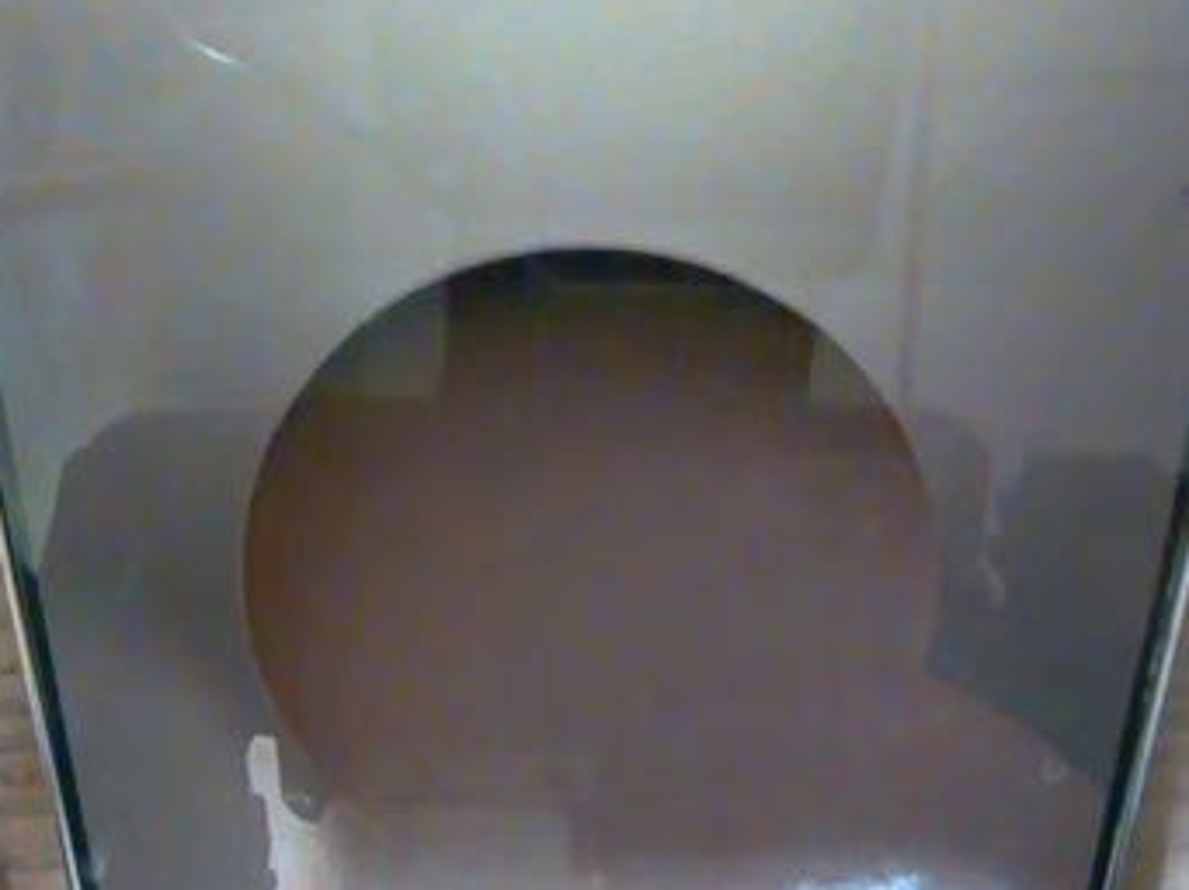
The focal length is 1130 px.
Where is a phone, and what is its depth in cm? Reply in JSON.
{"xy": [606, 338], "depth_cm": 7.6}
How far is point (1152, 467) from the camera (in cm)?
8.1
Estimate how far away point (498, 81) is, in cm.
7.0
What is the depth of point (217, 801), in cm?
9.0
